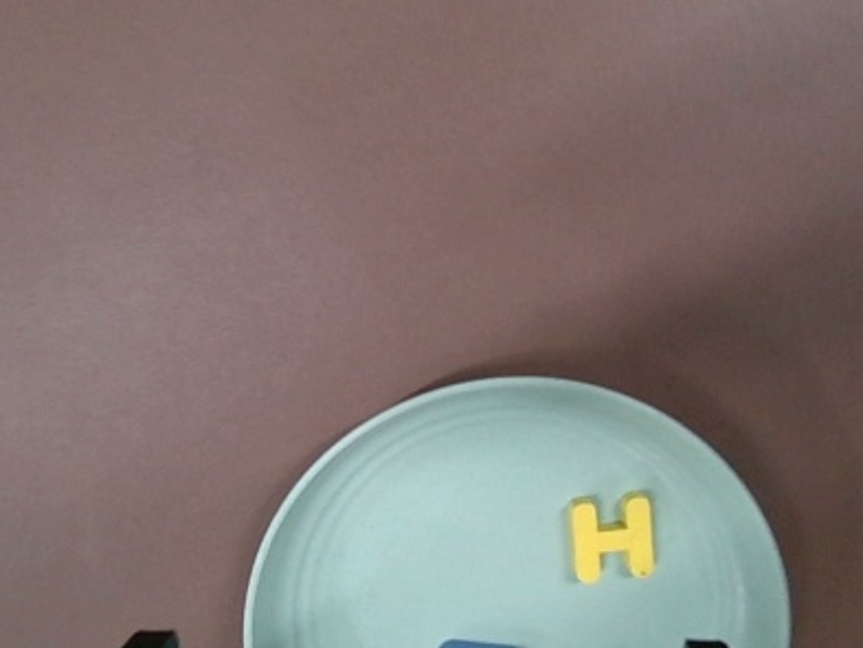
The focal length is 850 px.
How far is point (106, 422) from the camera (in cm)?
31.9
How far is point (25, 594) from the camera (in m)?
0.328
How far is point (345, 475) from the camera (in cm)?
31.5
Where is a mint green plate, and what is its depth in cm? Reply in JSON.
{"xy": [420, 537], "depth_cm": 32.7}
